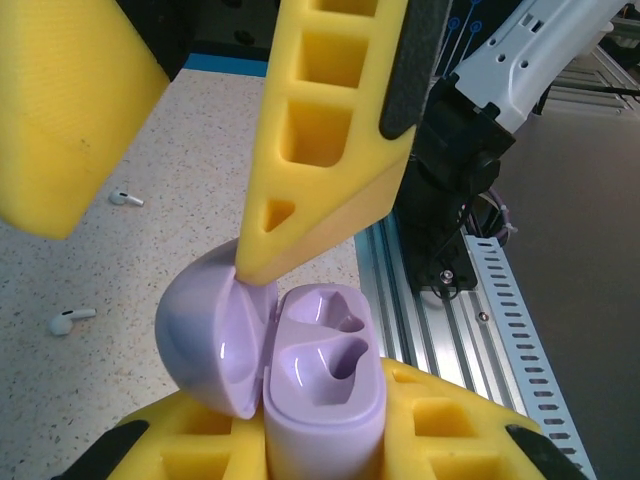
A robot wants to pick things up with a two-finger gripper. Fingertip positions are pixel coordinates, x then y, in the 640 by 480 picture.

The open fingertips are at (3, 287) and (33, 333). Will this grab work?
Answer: No

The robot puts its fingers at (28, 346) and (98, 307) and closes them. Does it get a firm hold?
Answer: No

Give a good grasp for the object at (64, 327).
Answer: [[40, 306], [93, 340]]

